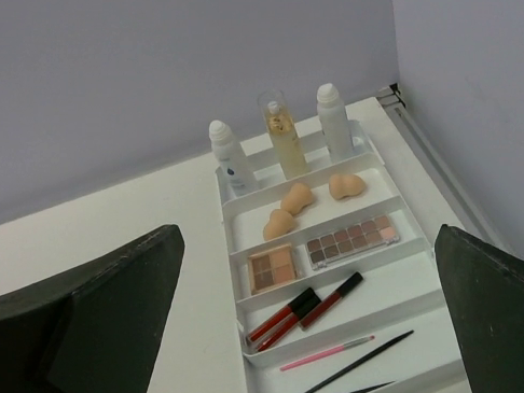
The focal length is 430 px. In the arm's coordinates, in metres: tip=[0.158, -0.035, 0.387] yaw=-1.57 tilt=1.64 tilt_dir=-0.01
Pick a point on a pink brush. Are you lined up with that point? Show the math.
Pink brush: at (327, 352)
Spot straight below the gripper: below the image
Offset right in the image ≈ -0.066 m
Offset up in the image ≈ 0.113 m
Image right, in the arm's axes = (cos(yaw), sin(yaw)) = (cos(-1.57), sin(-1.57)) = (0.001, -1.000)
Image up, in the arm's axes = (-sin(yaw), cos(yaw)) = (1.000, 0.001)
Move = offset right × image right + offset up × image up = -0.066 × (0.001, -1.000) + 0.113 × (1.000, 0.001) = (0.113, 0.066) m
Target = tip + move = (0.158, -0.035) + (0.113, 0.066) = (0.271, 0.031) m
Length of the move = √(0.113² + 0.066²) = 0.131 m
Lined up (within 0.02 m)? 0.131 ≥ 0.02, so no
